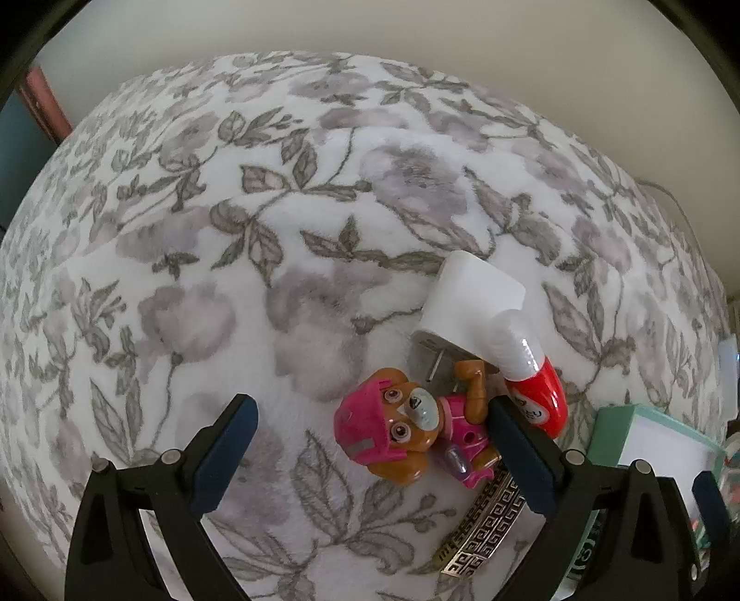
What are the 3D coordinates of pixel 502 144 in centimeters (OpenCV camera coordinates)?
(10.8, -14.1, 18.1)

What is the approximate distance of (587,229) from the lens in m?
0.161

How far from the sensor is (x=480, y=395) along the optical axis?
0.102 m

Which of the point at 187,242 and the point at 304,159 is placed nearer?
the point at 187,242

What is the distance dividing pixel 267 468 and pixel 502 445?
104mm

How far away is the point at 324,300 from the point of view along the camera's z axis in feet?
0.455

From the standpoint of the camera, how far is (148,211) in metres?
0.155

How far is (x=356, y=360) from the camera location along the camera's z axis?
0.433ft

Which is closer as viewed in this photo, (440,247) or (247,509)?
(247,509)

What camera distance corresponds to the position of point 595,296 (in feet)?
0.478

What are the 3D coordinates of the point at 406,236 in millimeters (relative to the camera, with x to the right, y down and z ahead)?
(21, -45, 150)

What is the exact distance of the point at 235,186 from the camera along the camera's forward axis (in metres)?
0.159

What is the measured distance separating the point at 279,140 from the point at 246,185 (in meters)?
0.046

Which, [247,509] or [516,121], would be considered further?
[516,121]

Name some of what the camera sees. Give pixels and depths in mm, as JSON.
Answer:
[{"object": "flowered blanket", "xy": [287, 222], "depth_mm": 146}]

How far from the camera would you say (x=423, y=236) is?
15.0 cm

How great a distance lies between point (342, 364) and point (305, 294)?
39 mm

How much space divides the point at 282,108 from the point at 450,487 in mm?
292
